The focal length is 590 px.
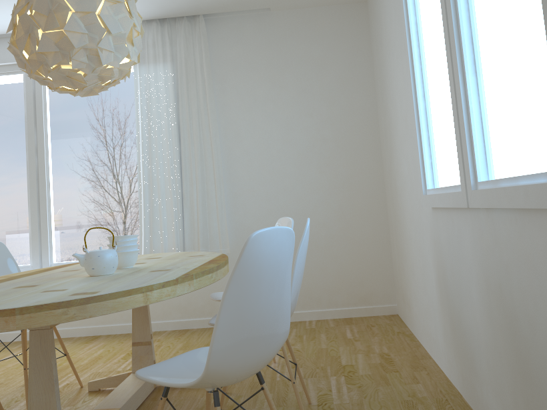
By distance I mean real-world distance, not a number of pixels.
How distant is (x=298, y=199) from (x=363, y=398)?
7.68ft

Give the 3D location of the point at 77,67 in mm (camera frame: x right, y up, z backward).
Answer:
(-900, 633, -2671)

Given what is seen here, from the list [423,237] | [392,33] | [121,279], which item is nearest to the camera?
[121,279]

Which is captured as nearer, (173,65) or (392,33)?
(392,33)

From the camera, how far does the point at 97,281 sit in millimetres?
2386

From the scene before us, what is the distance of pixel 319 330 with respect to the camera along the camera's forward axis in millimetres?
4655

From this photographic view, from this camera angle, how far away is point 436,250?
3151 mm

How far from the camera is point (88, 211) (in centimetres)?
531

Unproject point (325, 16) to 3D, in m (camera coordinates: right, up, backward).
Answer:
(0.46, 1.66, -5.08)

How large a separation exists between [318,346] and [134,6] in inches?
99.6

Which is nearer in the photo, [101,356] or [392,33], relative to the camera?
[392,33]

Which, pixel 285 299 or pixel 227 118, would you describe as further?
pixel 227 118

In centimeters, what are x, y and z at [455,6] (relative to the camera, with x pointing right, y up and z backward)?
(69, 75, -216)

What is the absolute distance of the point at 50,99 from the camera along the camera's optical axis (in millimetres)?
5340

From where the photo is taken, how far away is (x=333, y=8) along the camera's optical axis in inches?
200

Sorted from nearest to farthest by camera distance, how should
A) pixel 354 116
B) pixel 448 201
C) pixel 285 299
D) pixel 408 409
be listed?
pixel 285 299
pixel 448 201
pixel 408 409
pixel 354 116

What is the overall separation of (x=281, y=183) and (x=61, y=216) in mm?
1995

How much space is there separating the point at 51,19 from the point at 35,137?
2993mm

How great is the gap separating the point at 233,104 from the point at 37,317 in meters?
3.56

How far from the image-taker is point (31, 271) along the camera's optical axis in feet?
10.5

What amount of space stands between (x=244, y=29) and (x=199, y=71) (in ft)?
1.80

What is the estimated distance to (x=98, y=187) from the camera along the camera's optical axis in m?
5.31

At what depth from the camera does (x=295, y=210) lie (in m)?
5.10
